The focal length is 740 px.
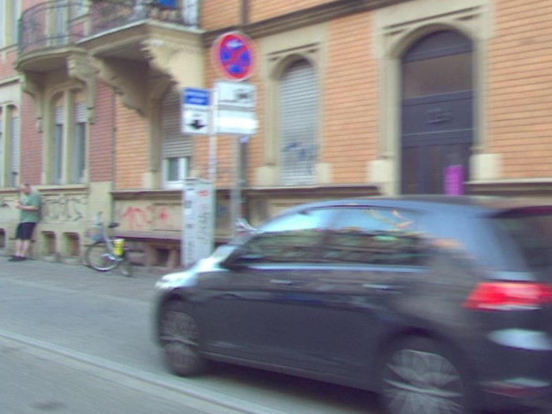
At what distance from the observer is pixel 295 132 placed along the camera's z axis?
1175 centimetres

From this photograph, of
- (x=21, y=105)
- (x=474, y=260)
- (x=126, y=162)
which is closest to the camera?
(x=474, y=260)

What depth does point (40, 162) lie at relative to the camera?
1867cm

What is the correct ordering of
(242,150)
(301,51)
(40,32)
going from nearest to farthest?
(301,51) < (242,150) < (40,32)

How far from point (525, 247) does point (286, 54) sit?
8.05 meters

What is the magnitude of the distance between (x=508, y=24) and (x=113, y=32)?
7.39 metres

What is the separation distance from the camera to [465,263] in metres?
4.15

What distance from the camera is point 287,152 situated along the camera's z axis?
39.1 feet

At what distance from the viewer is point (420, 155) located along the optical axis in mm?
9582

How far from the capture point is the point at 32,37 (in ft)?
57.3

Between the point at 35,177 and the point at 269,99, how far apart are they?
29.3 feet

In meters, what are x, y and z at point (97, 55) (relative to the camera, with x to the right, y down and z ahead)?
(-3.13, -2.67, 14.18)

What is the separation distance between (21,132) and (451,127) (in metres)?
13.8

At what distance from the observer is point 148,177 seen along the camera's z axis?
14.7 m

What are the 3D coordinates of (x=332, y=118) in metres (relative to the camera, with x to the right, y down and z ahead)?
(0.84, -1.26, 10.75)

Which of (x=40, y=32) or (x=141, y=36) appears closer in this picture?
(x=141, y=36)

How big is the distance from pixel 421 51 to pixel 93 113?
8886 mm

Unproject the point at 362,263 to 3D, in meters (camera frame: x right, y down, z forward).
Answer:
(0.56, 0.35, 4.72)

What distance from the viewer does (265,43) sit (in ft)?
39.3

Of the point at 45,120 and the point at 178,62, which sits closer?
the point at 178,62

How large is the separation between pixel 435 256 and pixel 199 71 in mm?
9588

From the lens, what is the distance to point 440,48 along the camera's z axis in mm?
9368

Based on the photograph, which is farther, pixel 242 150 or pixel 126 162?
pixel 126 162
